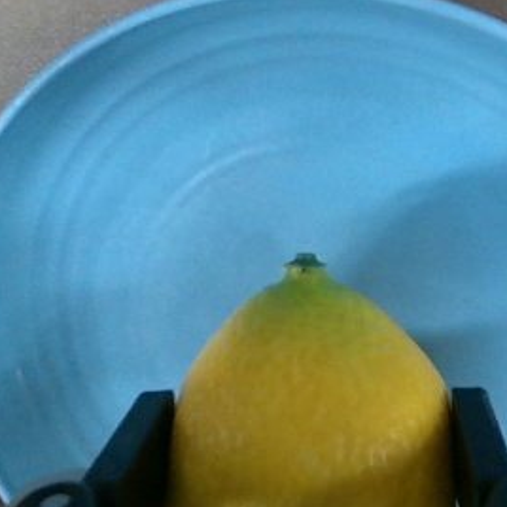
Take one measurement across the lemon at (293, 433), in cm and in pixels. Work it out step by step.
Physical size: about 5.2 cm
Endpoints: (173, 433), (449, 433)
Size in pixels = 449 - 173 = 276 px
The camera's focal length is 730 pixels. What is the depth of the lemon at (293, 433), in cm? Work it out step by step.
Depth = focal length * physical size / size in pixels = 730 * 5.2 / 276 = 13.8 cm
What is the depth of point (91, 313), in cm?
19.7
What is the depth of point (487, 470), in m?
0.122
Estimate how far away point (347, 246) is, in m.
0.179
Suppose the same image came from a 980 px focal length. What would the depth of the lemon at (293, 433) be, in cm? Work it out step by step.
Depth = focal length * physical size / size in pixels = 980 * 5.2 / 276 = 18.5 cm
